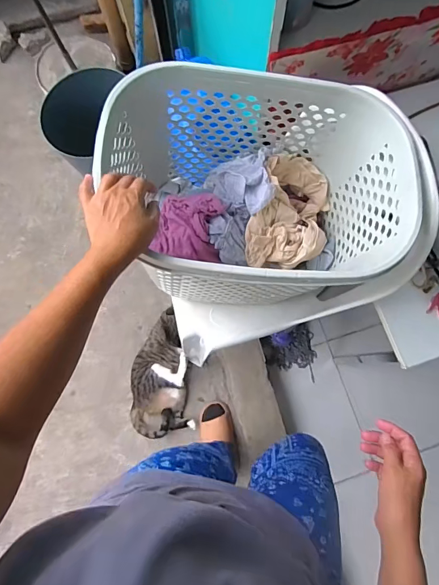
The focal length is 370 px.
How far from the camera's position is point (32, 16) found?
1.368 m

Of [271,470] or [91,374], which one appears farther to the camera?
[91,374]

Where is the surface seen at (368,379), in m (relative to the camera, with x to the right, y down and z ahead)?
(0.501, 0.286, 1.258)

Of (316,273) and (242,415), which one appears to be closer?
(316,273)

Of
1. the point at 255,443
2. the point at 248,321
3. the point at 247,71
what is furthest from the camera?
the point at 255,443

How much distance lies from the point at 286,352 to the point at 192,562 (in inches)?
38.10

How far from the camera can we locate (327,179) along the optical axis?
0.717m

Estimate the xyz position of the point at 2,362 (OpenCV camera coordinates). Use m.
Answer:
(-0.175, 0.055, 0.316)

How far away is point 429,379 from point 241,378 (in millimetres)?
628

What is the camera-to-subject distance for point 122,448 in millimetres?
1212

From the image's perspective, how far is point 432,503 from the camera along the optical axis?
1.221m

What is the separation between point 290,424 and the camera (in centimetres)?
121.1

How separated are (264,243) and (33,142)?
113.0 cm

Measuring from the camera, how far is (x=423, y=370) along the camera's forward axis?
4.062 ft

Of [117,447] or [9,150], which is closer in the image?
[117,447]

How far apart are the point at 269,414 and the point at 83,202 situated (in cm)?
87.1

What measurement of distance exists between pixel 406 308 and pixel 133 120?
2.253 feet

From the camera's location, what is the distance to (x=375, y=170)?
59.8cm

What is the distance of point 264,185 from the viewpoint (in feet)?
2.097

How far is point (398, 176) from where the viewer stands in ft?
1.803

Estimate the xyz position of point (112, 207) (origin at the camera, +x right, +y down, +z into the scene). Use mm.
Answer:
(-122, -98, 425)

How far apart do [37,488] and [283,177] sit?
46.01 inches

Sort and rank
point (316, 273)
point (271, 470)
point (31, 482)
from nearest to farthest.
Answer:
point (316, 273) < point (271, 470) < point (31, 482)
